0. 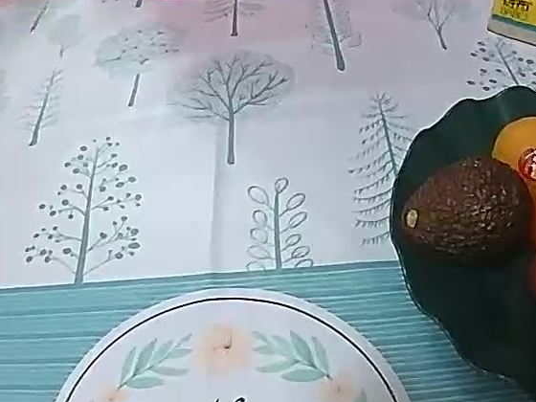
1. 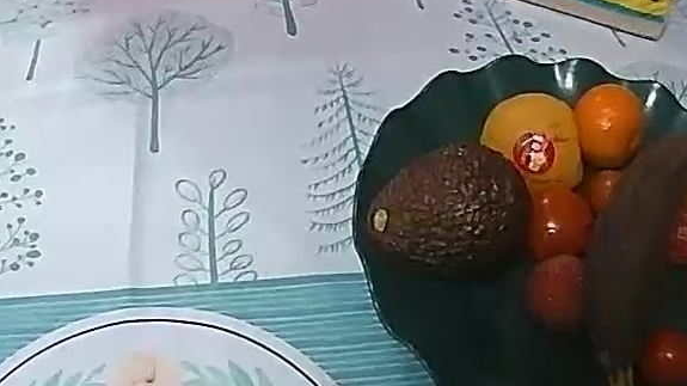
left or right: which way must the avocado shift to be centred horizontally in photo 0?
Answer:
left
